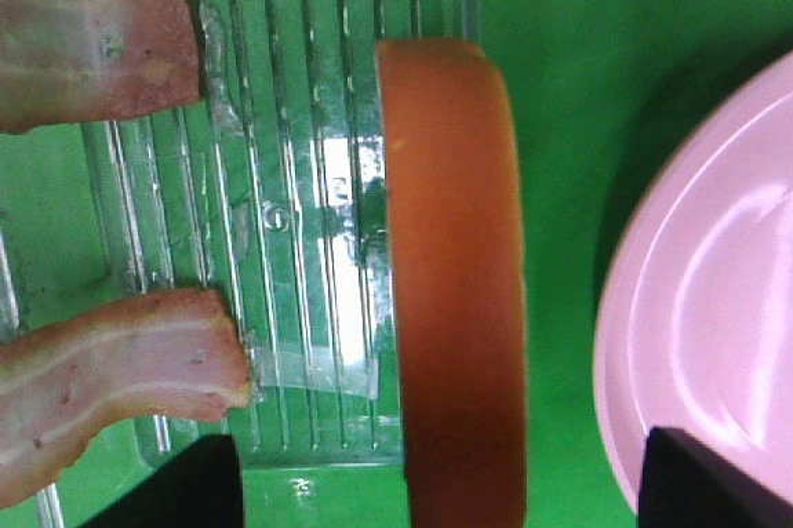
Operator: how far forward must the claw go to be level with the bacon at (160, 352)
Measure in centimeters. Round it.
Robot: 11 cm
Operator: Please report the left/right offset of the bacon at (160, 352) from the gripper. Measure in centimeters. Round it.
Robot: Left 9 cm
